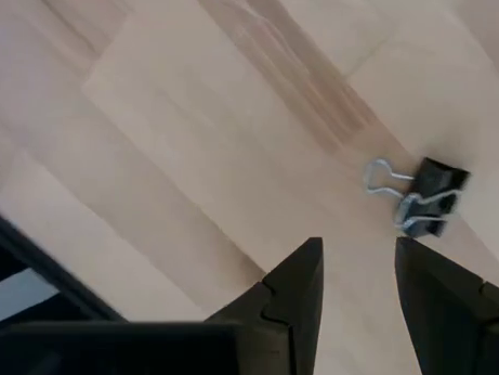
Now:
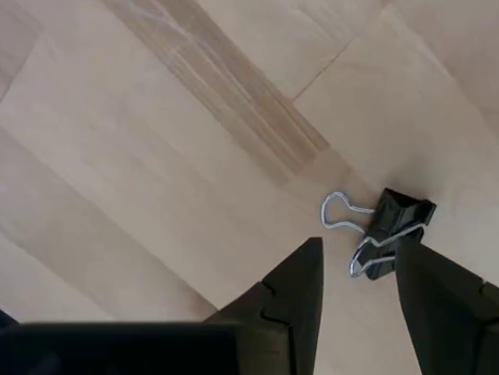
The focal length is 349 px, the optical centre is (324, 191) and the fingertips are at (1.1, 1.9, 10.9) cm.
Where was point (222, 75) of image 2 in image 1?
[284, 52]
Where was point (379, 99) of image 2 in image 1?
[423, 77]
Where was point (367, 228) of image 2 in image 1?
[405, 193]
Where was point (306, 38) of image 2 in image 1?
[362, 21]
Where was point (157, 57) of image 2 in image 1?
[227, 35]
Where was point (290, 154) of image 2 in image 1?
[340, 125]
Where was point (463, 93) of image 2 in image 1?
out of view
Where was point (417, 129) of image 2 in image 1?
[456, 105]
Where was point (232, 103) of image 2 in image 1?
[291, 78]
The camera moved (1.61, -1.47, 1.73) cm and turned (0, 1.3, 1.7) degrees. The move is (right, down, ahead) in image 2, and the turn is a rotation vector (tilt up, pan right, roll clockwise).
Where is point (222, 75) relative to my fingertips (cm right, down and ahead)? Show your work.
Same point in image 1: (284, 52)
Lens distortion: small
Without the rotation = (284, 52) rotated by (0, -1.3, -1.7) degrees = (272, 53)
Disparity in x = 272 - 222 = 50 px
Pixels from centre = 272 - 324 = -52 px
Depth = (focal length * move right - pixels from centre * move ahead) / disparity = (349 * 1.61 - (-52) * 1.73) / 50 = (561.89 - (-89.96)) / 50 = 651.85 / 50 = 13.0 cm
Right of the camera = (x - centre x) * depth / focal length = (222 - 324) * 13.0 / 349 = -3.8 cm
Down from the camera = (y - centre y) * depth / focal length = (75 - 191) * 13.0 / 349 = -4.3 cm
From the fingertips = (right, down, depth) - fingertips = (-3.8, -4.3, 13.0) - (1.1, 1.9, 10.9) = (-4.9, -6.2, 2.1) cm
Between the fingers? no
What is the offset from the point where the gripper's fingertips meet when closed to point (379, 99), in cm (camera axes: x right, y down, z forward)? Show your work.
Same point in image 1: (423, 77)
Lens distortion: small
Without the rotation = (423, 77) rotated by (0, -1.3, -1.7) degrees = (411, 75)
Disparity in x = 411 - 379 = 32 px
Pixels from centre = 411 - 324 = 87 px
Depth = (focal length * move right - pixels from centre * move ahead) / disparity = (349 * 1.61 - 87 * 1.73) / 32 = (561.89 - 150.51) / 32 = 411.38 / 32 = 12.9 cm
Right of the camera = (x - centre x) * depth / focal length = (379 - 324) * 12.9 / 349 = 2.0 cm
Down from the camera = (y - centre y) * depth / focal length = (99 - 191) * 12.9 / 349 = -3.4 cm
From the fingertips = (right, down, depth) - fingertips = (2.0, -3.4, 12.9) - (1.1, 1.9, 10.9) = (0.9, -5.3, 2.0) cm
Between the fingers? no
